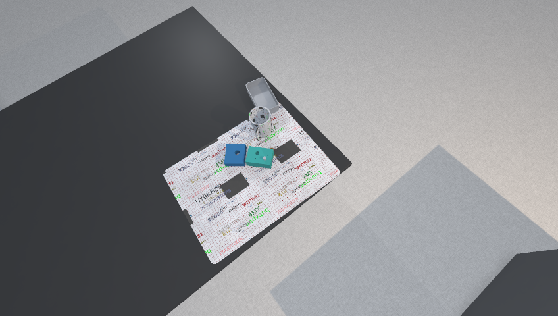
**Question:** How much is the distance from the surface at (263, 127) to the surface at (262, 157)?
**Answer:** approximately 4.1 inches

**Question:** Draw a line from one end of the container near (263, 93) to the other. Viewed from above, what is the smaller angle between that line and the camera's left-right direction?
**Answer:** approximately 65°

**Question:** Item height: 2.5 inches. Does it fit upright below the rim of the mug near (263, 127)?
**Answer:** yes

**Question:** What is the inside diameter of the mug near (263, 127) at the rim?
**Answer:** approximately 2.7 inches

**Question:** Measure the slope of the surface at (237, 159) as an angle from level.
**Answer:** approximately 1°

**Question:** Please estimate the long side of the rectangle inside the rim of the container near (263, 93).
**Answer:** approximately 6.1 inches

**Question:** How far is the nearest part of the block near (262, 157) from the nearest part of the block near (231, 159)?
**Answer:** approximately 0.3 inches

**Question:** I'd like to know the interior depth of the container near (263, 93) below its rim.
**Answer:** approximately 1.2 inches

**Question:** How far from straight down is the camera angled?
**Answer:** approximately 25°

